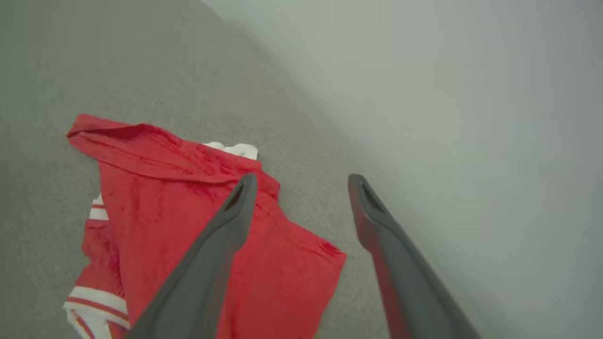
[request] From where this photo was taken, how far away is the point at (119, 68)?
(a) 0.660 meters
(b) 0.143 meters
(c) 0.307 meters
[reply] c
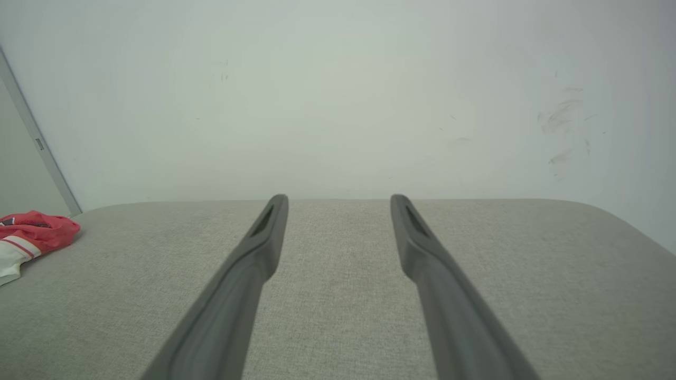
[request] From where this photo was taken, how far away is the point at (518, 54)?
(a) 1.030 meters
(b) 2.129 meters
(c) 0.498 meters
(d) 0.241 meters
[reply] c
